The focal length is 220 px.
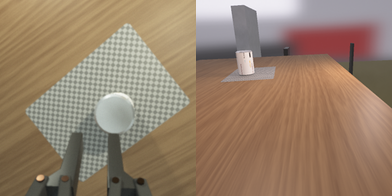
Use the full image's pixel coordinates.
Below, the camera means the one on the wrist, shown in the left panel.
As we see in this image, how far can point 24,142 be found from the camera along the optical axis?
540 millimetres

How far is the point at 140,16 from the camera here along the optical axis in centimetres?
48.7

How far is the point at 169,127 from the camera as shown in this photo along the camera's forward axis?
0.488 m

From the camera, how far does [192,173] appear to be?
485 millimetres

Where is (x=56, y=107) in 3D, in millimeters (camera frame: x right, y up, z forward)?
(-96, -23, 523)

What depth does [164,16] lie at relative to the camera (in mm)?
479

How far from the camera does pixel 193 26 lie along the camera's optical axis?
47.2 centimetres

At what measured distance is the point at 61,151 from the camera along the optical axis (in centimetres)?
52.7

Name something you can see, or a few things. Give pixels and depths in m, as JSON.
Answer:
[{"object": "can", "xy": [114, 113], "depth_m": 0.394}]

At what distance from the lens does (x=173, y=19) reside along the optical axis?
477 millimetres
